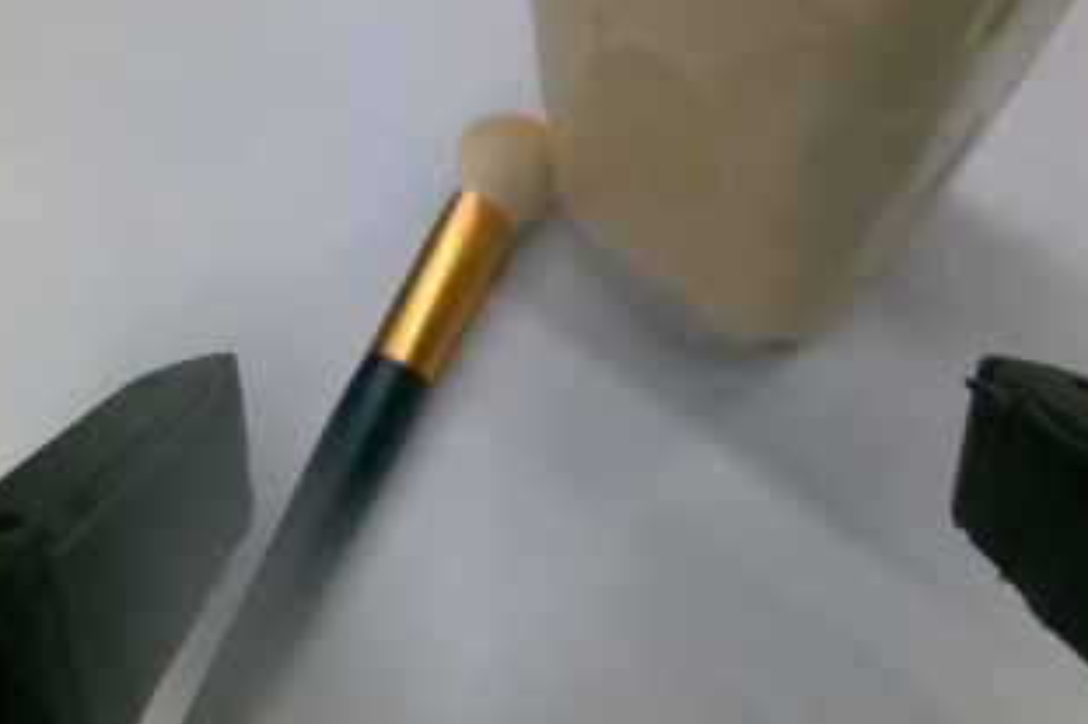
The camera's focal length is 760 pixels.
Name the side of the cup where the gold ferrule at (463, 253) isn't, right or left. right
Suppose the frame were flipped horizontally; would the cup then be rightward of the gold ferrule? no
With scissors working down from the picture's top, which of the gold ferrule or the cup do they reach first? the cup
To focus on the gold ferrule instead of the cup, should a photographer set the lens nearer or farther? farther
